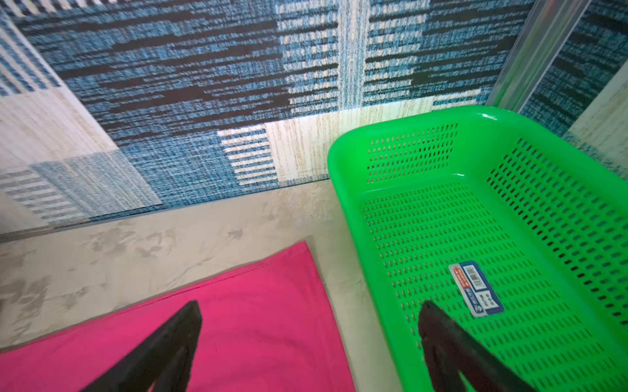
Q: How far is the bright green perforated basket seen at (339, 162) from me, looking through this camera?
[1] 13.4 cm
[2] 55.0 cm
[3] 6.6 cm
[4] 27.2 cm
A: [4]
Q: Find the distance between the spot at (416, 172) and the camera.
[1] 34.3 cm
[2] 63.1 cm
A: [1]
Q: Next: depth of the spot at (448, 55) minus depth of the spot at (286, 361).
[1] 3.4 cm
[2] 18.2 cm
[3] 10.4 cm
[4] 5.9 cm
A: [4]
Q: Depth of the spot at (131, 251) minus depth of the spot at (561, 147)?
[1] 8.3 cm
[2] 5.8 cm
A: [1]
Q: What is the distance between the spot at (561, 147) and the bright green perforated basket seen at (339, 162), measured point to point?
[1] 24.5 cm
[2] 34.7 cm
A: [1]
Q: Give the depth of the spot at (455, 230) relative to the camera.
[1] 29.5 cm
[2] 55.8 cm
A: [1]
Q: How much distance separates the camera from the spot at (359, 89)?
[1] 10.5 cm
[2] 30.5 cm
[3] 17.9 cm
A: [2]
